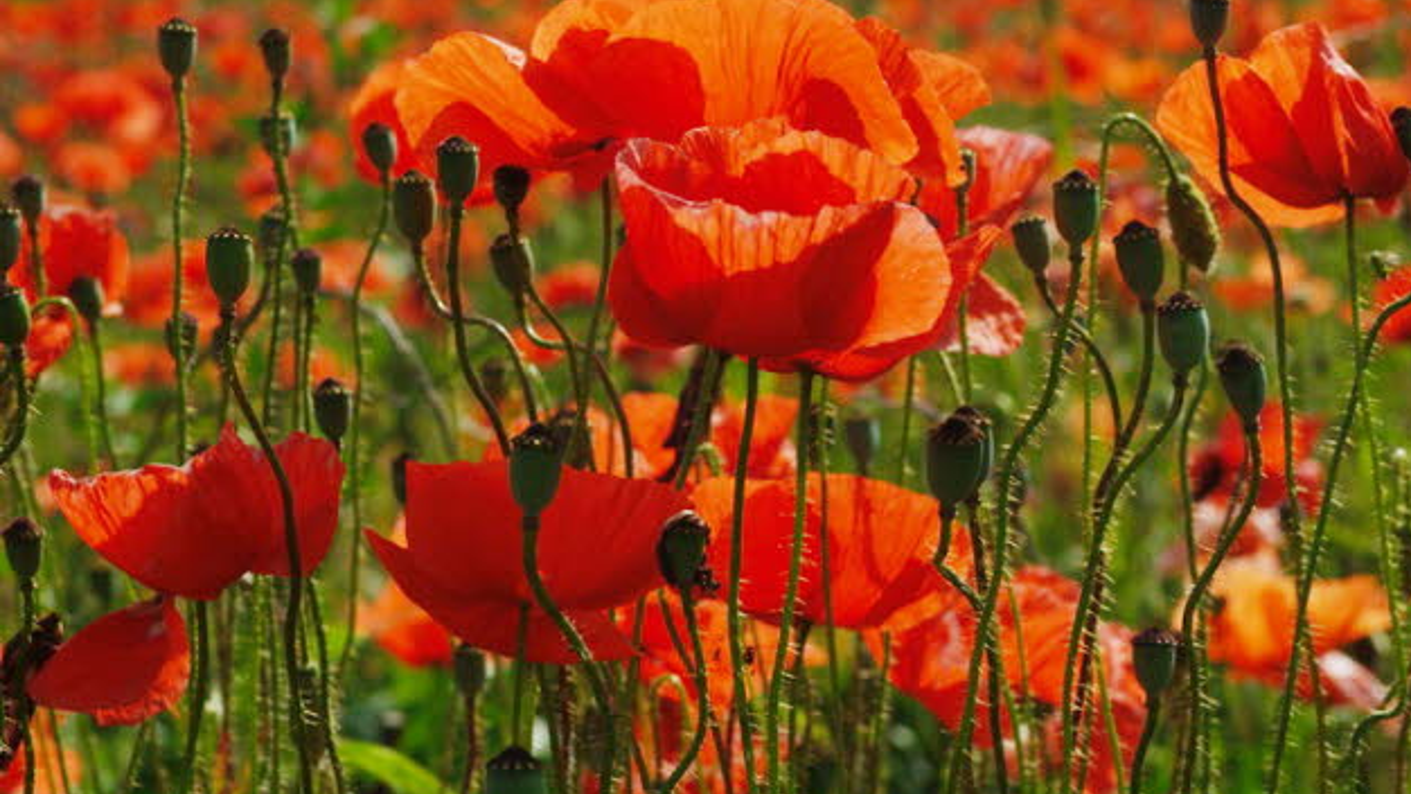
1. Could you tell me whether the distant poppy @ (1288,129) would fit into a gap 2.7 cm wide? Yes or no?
No.
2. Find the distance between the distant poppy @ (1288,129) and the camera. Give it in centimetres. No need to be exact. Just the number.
74
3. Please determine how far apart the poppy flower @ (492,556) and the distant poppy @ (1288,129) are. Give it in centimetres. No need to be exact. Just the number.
21
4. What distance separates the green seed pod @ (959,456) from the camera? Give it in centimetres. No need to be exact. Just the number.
65
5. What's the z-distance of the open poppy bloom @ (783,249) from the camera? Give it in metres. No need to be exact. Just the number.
0.63
